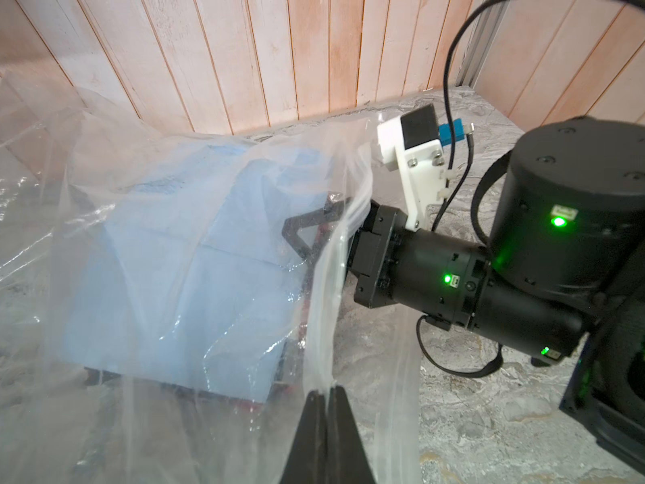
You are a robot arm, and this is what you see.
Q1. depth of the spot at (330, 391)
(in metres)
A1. Looks like 0.089 metres.

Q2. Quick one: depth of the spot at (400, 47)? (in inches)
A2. 21.3 inches.

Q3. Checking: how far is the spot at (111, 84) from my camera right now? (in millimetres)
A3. The spot at (111, 84) sits about 427 millimetres away.

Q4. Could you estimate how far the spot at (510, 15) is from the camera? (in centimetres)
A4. 51.2 centimetres or so.

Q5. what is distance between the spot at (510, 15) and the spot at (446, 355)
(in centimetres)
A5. I'd say 60.4 centimetres.

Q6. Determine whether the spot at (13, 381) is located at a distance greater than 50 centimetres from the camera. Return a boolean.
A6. false

